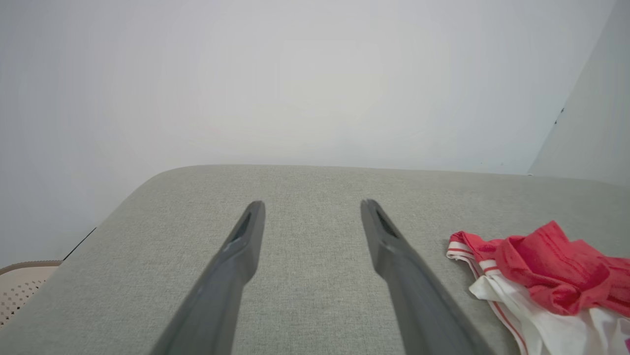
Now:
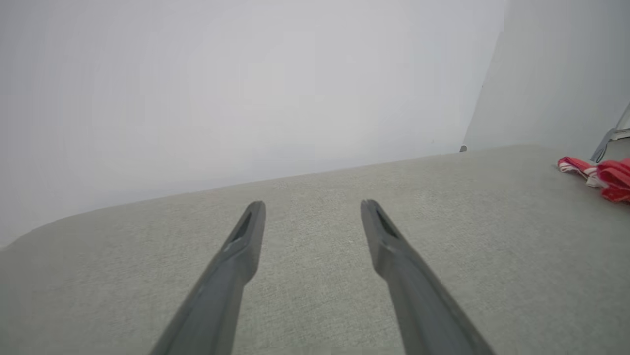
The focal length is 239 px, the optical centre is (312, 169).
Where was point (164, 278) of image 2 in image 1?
[281, 209]
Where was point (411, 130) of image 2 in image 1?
[477, 148]
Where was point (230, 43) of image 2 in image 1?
[335, 52]
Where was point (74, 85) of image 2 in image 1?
[218, 70]
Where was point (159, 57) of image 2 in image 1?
[281, 57]
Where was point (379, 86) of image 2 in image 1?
[453, 102]
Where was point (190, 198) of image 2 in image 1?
[289, 166]
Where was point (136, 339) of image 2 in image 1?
[267, 239]
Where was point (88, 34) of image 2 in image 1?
[238, 34]
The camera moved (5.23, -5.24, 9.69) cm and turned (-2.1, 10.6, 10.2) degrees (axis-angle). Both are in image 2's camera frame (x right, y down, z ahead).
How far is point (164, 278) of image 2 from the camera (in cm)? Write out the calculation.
In image 1: (281, 209)
Lens distortion: small
Corrected for the turn = (281, 209) rotated by (2.1, -10.6, -10.2) degrees = (242, 210)
Disparity in x = 242 - 164 = 78 px
Pixels from centre = 242 - 312 = -70 px
Depth = (focal length · move right - pixels from centre · move ahead) / disparity = (239 · 5.23 - (-70) · 9.69) / 78 = (1249.97 - (-678.3)) / 78 = 1928.27 / 78 = 24.7 cm
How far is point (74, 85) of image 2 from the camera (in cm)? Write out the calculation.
In image 1: (218, 70)
Lens distortion: too large to triangulate
Estimated depth ≈ 37.6 cm
